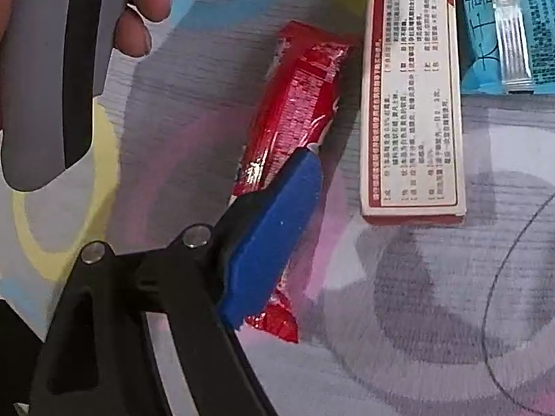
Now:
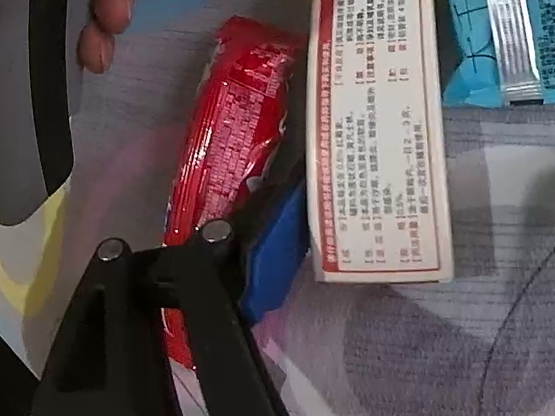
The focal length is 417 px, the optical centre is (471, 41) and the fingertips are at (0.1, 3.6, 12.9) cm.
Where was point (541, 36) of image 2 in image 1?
[533, 45]
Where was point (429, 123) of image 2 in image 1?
[453, 101]
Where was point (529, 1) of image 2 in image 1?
[525, 19]
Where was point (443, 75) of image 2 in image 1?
[461, 70]
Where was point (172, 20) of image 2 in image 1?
[234, 23]
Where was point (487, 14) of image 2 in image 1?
[495, 27]
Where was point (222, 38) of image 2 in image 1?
[285, 37]
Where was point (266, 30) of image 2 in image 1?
[322, 33]
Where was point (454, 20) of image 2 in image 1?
[469, 31]
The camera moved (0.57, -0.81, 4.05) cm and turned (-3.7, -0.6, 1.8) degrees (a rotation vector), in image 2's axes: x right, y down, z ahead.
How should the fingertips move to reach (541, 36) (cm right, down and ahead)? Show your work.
Match in image 1: (533, 45)
Lens distortion: small
Without the rotation = (533, 45) rotated by (3.7, 0.6, -1.8) degrees = (537, 16)
Disparity in y = 16 − 36 = -20 px
Pixels from centre = 16 − 41 = -25 px
Depth = (focal length × move down − pixels from centre × move ahead) ÷ disparity = (417 × (-0.81) − (-25) × 4.05) ÷ (-20) = (-337.77 − (-101.25)) ÷ (-20) = -236.52 ÷ (-20) = 11.8 cm
Right of the camera = (x − centre x) × depth ÷ focal length = (541 − 471) × 11.8 ÷ 417 = 2.0 cm
Down from the camera = (y − centre y) × depth ÷ focal length = (36 − 41) × 11.8 ÷ 417 = -0.1 cm
From the fingertips = (right, down, depth) − fingertips = (2.0, -0.1, 11.8) − (0.1, 3.6, 12.9) = (1.9, -3.7, -1.1) cm
Between the fingers? no
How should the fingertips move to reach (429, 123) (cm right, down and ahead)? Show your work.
Match in image 1: (453, 101)
Lens distortion: small
Without the rotation = (453, 101) rotated by (3.7, 0.6, -1.8) degrees = (459, 74)
Disparity in y = 74 − 123 = -49 px
Pixels from centre = 74 − 41 = 33 px
Depth = (focal length × move down − pixels from centre × move ahead) ÷ disparity = (417 × (-0.81) − 33 × 4.05) ÷ (-49) = (-337.77 − 133.65) ÷ (-49) = -471.42 ÷ (-49) = 9.6 cm
Right of the camera = (x − centre x) × depth ÷ focal length = (429 − 471) × 9.6 ÷ 417 = -1.0 cm
Down from the camera = (y − centre y) × depth ÷ focal length = (123 − 41) × 9.6 ÷ 417 = 1.9 cm
From the fingertips = (right, down, depth) − fingertips = (-1.0, 1.9, 9.6) − (0.1, 3.6, 12.9) = (-1.1, -1.7, -3.3) cm
Between the fingers? no
